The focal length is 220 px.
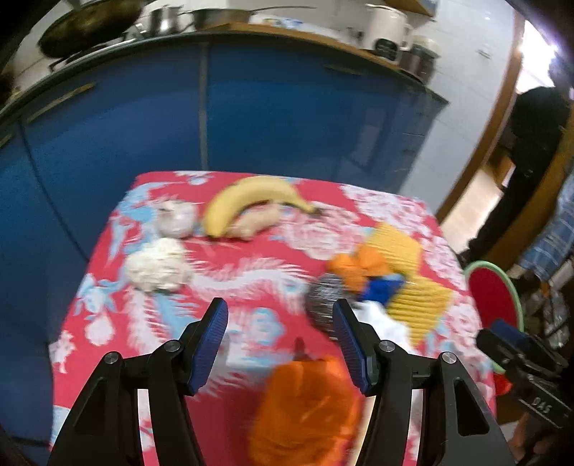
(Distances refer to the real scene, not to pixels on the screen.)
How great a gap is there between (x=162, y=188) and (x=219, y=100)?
0.218 metres

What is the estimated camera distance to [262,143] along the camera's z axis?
51.0 cm

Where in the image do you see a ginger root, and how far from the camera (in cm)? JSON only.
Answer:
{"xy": [256, 222], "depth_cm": 26.2}

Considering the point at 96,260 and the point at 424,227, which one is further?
the point at 424,227

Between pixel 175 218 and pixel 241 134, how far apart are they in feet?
1.052

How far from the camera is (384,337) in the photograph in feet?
0.509

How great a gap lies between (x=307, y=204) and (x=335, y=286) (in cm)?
14.5

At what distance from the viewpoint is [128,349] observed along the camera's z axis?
0.159 m

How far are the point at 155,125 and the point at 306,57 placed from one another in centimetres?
36.1

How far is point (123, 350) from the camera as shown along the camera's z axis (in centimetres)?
15.6

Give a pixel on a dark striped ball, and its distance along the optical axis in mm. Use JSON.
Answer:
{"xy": [322, 301], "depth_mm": 191}

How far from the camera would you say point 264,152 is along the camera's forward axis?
21.16 inches

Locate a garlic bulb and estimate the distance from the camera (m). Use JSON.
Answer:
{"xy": [175, 219], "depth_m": 0.230}

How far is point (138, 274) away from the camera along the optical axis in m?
0.177

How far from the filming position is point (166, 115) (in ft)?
1.079

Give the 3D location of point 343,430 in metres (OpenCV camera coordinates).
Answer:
(0.049, 0.147, 0.125)

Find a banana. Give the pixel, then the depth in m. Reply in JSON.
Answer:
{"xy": [251, 197], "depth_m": 0.285}

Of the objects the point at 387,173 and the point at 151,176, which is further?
the point at 387,173

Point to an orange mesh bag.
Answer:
[308, 409]

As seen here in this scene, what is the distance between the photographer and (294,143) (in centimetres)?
56.6

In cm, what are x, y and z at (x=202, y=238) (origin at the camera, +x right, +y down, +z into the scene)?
(-9.7, -0.9, 25.7)

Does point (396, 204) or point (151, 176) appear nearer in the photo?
point (151, 176)
